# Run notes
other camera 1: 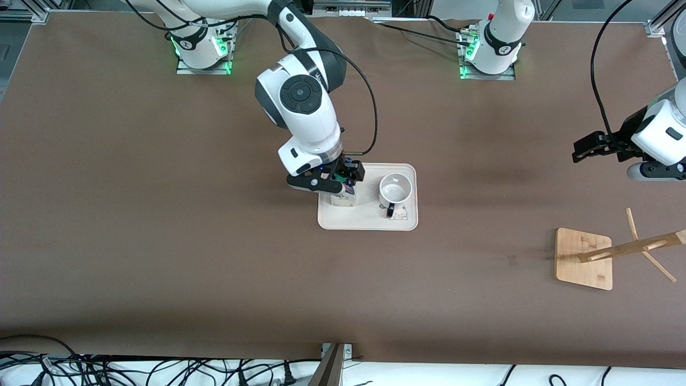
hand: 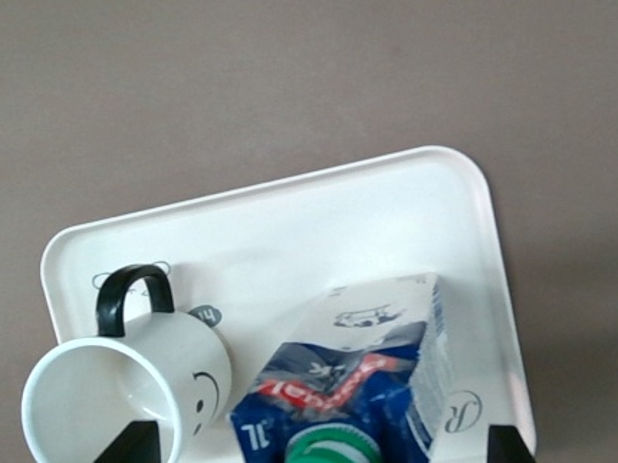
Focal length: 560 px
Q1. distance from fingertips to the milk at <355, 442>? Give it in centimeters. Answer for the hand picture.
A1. 0.9

